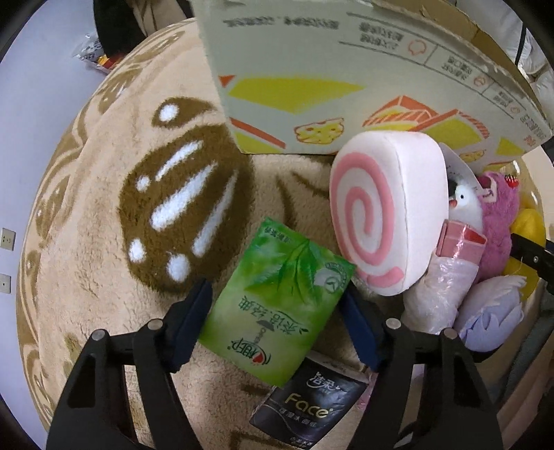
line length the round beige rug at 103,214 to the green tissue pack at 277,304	6.0in
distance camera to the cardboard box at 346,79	2.7in
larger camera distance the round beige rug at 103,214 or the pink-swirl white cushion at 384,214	the round beige rug
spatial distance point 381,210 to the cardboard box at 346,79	2.3in
